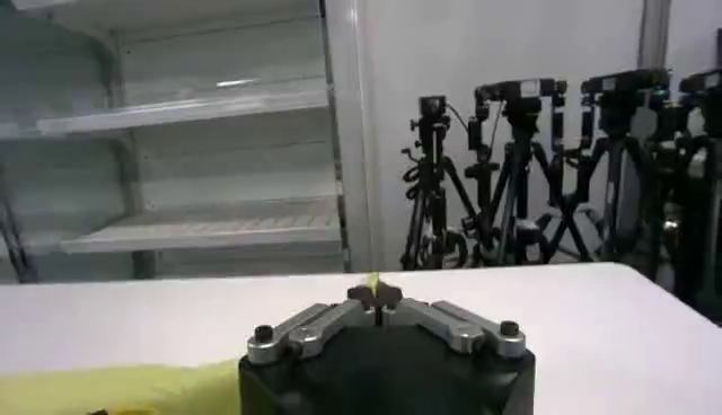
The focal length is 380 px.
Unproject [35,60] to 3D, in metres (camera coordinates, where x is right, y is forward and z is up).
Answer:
(-1.008, 1.131, 0.471)

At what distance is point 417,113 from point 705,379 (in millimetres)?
1287

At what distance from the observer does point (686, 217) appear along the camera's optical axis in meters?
1.064

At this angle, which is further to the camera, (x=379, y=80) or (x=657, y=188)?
(x=379, y=80)

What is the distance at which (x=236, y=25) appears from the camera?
1.330m

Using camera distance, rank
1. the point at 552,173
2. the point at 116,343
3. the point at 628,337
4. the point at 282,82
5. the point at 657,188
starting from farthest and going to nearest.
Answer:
1. the point at 282,82
2. the point at 552,173
3. the point at 657,188
4. the point at 116,343
5. the point at 628,337

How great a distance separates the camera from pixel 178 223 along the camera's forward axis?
1.236 m

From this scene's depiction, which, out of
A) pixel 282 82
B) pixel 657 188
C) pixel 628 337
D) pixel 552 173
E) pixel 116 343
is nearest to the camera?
pixel 628 337

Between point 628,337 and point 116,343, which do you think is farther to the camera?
point 116,343

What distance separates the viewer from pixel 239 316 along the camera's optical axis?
47.9cm

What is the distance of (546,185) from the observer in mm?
1297

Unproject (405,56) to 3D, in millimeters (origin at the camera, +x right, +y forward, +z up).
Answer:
(154, 1434, 607)

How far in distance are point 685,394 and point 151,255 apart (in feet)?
5.403

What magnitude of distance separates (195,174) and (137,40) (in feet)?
1.739

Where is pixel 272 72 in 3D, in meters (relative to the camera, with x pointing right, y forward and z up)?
(-0.340, 1.359, 0.518)

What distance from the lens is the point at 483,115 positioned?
1056 millimetres

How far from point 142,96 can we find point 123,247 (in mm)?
636

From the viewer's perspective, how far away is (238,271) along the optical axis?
4.809ft

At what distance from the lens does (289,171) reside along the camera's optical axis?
54.75 inches

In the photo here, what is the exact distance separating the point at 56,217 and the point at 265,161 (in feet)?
2.199

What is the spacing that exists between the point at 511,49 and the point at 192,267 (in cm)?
150.8

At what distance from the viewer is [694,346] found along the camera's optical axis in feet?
1.137
